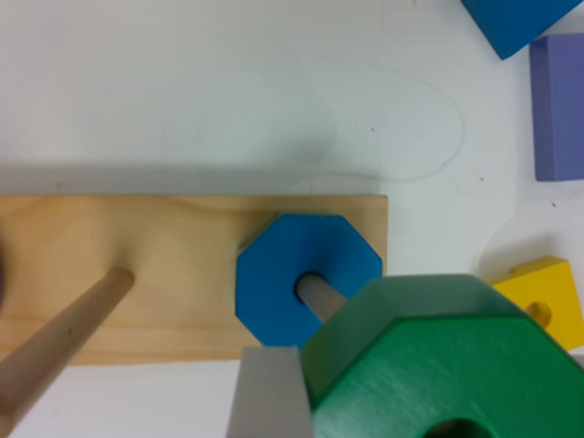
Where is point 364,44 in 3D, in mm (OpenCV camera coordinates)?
(40, -96, 313)

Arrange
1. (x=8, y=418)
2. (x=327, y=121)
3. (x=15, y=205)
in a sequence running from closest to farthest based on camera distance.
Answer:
(x=8, y=418) < (x=15, y=205) < (x=327, y=121)

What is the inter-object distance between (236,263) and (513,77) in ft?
0.628

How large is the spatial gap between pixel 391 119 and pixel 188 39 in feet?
0.393

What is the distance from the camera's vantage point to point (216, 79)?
12.02 inches

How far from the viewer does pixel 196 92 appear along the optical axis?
30.5cm

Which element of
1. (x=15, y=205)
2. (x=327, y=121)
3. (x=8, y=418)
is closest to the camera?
(x=8, y=418)

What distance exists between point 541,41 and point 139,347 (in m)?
0.276

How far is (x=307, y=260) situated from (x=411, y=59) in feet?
0.428

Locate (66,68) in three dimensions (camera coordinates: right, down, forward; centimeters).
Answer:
(-11.9, -7.8, 29.7)

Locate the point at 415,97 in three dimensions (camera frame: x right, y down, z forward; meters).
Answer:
(0.069, -0.068, 0.318)

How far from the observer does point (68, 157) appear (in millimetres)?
300

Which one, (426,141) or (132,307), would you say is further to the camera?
(426,141)

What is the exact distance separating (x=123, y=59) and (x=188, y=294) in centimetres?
13.0

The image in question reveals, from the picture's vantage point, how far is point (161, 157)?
30.5 cm

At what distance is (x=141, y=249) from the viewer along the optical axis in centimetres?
29.4

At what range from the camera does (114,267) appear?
0.293m

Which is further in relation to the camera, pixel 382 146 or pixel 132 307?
pixel 382 146

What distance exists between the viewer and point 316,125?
313mm

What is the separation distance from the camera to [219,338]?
0.302 metres

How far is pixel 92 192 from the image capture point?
0.993ft

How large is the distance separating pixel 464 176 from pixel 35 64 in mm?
242

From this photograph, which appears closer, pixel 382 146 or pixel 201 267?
pixel 201 267
